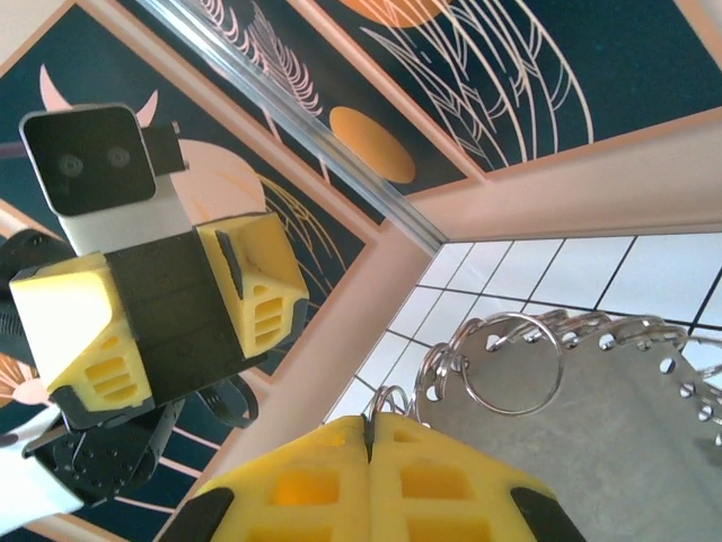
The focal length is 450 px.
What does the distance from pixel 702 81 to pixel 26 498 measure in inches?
21.17

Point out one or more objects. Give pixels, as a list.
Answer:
- grey sheet [587,429]

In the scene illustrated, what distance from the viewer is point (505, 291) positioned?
60.2 centimetres

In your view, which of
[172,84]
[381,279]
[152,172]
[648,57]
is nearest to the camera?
[152,172]

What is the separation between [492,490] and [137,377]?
0.126 m

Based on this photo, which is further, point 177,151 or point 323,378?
point 323,378

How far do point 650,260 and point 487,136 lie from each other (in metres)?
0.226

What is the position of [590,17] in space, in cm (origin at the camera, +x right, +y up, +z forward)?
(17.6, 19.7, 33.7)

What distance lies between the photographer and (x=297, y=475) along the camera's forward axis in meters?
0.070

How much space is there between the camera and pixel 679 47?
317 millimetres

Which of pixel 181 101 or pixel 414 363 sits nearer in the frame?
pixel 414 363

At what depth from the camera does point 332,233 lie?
845mm

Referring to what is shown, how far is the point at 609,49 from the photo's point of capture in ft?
1.147

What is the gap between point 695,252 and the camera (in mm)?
408

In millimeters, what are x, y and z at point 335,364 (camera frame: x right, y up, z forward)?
(-47, -167, 844)

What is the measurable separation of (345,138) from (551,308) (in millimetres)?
462

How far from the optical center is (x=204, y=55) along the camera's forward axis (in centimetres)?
74.7

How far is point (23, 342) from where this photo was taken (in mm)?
249
